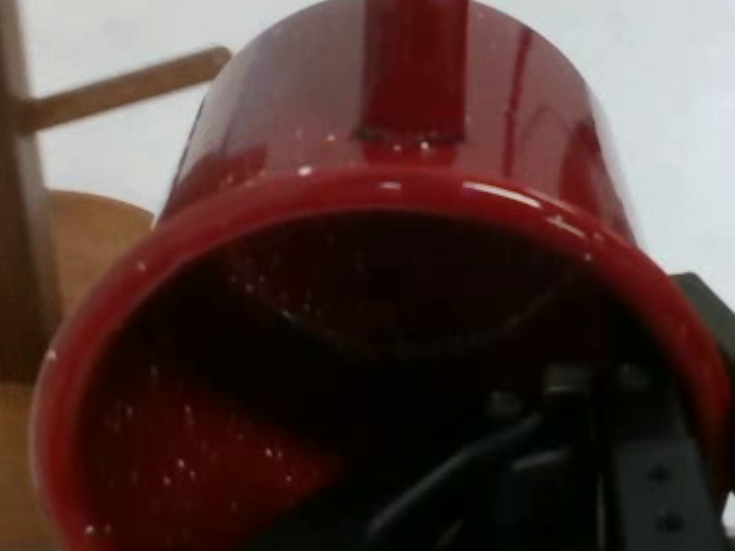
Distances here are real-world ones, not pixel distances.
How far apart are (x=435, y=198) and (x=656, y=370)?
39 millimetres

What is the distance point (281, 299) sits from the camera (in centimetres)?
22.7

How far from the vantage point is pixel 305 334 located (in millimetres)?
229

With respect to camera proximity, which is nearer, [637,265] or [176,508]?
[637,265]

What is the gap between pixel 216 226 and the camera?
13.6 centimetres

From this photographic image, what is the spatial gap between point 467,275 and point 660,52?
1.289 feet

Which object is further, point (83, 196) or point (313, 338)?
point (83, 196)

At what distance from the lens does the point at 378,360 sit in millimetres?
230

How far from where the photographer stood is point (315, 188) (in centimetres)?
13.4

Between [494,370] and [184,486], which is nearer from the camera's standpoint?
[184,486]

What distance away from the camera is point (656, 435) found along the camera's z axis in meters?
0.130

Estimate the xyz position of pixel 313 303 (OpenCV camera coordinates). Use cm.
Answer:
(-1.0, 0.5, 22.9)

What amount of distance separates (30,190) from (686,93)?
33.5 centimetres

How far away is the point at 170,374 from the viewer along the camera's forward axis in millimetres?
198

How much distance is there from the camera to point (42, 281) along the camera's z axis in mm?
381

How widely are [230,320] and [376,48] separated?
0.090 meters

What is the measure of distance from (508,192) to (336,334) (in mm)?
100

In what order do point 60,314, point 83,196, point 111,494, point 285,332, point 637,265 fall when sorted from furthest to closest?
point 83,196 → point 60,314 → point 285,332 → point 111,494 → point 637,265

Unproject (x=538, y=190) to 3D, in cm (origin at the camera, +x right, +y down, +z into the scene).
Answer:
(2.0, -1.0, 13.8)

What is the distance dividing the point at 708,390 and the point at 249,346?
0.309 ft

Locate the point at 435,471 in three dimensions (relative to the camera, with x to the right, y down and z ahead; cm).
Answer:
(0.8, 2.2, 13.6)

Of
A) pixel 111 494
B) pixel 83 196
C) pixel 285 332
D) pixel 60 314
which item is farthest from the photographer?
pixel 83 196

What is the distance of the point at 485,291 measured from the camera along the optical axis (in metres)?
0.227
